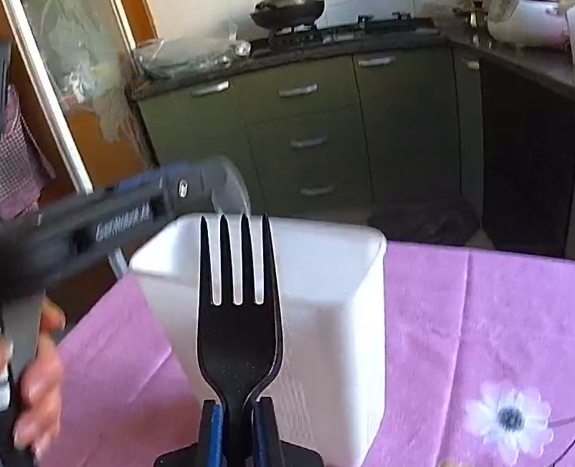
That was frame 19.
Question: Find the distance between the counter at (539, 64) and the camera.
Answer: It's about 97.0 cm away.

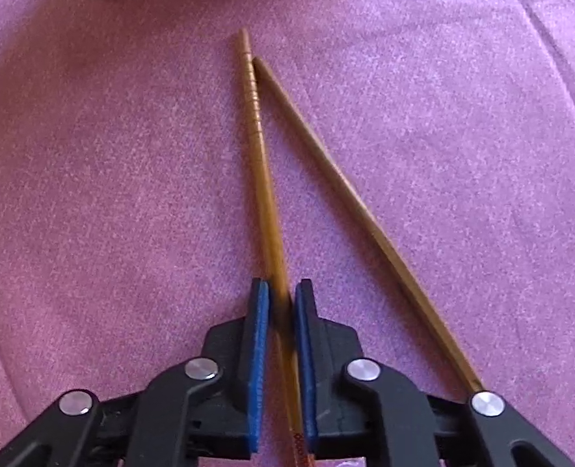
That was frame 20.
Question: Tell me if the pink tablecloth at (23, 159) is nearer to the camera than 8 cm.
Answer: no

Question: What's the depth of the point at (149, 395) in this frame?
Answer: The depth is 7.1 cm.

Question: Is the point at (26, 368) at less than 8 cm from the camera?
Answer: no

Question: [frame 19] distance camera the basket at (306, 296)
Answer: Roughly 19.8 cm.

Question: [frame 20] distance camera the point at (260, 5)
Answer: Roughly 13.7 cm.

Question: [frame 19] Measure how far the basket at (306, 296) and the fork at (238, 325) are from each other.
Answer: It comes to 7.1 cm.

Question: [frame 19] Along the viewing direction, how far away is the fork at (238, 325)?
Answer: The fork at (238, 325) sits about 13.1 cm away.

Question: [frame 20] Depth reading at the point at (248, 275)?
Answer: Close to 13.2 cm.

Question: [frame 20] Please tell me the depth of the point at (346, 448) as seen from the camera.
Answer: 7.1 cm, roughly.

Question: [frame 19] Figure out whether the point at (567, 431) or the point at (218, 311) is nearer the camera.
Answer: Closer: the point at (218, 311)

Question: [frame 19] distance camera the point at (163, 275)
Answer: The depth is 23.7 cm.

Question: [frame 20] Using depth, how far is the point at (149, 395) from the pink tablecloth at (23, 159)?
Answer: Around 11.3 cm.

